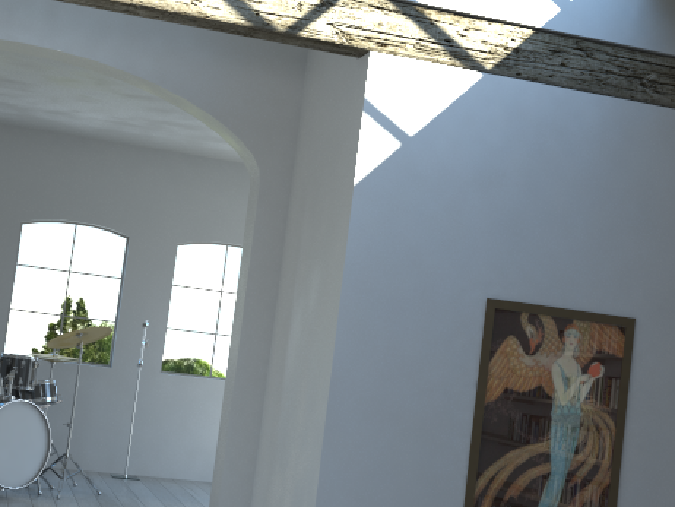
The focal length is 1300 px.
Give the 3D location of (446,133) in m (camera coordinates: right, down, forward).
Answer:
(0.48, -0.53, 5.74)

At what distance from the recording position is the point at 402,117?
5685 mm

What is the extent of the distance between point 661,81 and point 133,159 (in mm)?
6664

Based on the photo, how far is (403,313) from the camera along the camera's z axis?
18.5 ft

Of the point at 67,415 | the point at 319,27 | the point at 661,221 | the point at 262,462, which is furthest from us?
the point at 67,415

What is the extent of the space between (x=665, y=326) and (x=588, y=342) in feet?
1.33

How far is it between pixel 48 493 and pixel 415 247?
5068 mm

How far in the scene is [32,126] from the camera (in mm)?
11408

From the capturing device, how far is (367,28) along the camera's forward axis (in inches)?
224

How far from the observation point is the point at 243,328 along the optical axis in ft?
22.1

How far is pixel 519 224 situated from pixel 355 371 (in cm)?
100

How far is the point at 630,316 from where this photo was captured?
593 cm

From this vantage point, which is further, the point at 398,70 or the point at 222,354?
the point at 222,354

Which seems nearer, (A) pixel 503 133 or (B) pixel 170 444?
(A) pixel 503 133

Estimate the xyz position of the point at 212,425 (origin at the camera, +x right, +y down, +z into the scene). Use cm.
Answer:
(-114, 157, 1186)

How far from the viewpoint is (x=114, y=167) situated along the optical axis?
1175 centimetres

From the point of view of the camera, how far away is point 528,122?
19.2ft

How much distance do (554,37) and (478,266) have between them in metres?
1.13

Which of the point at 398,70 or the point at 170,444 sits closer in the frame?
the point at 398,70

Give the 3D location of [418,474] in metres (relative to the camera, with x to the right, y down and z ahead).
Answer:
(0.35, 0.96, 5.62)

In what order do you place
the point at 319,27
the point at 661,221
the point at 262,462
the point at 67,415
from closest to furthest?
the point at 319,27
the point at 661,221
the point at 262,462
the point at 67,415

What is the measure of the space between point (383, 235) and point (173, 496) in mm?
5407

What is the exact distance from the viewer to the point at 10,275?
11.5 m
